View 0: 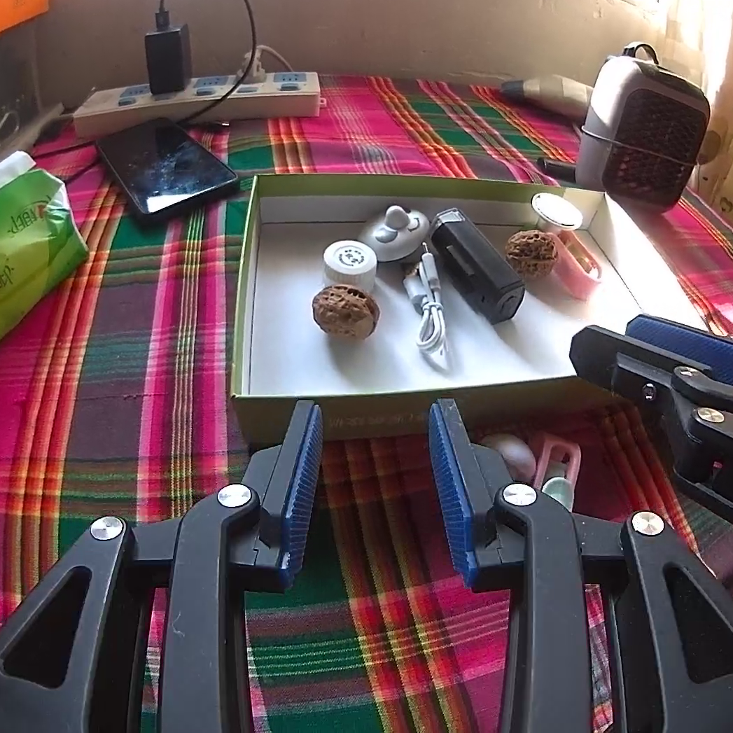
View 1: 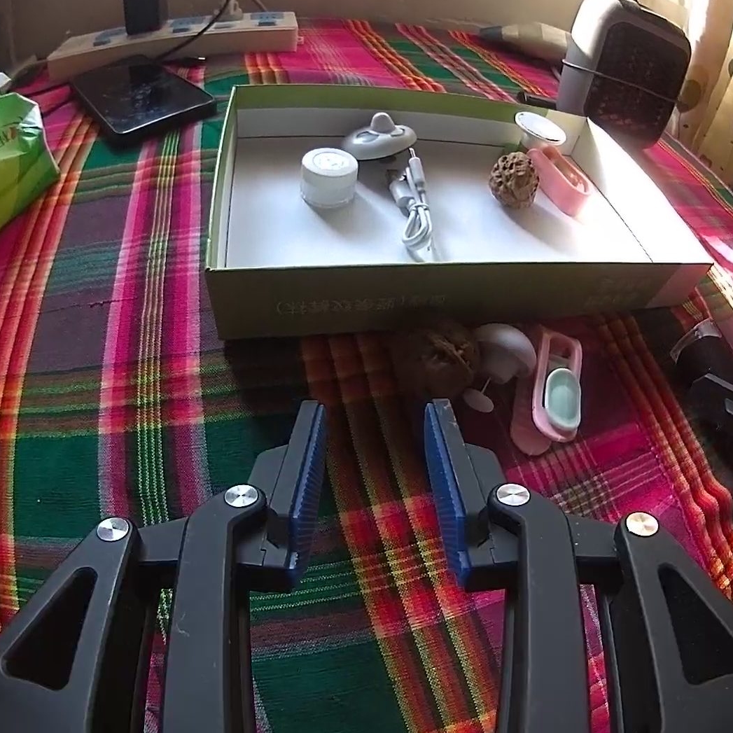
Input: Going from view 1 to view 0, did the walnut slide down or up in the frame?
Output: down
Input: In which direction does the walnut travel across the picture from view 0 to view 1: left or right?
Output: right
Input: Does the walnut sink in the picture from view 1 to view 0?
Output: yes
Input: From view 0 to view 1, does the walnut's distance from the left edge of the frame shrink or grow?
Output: grow
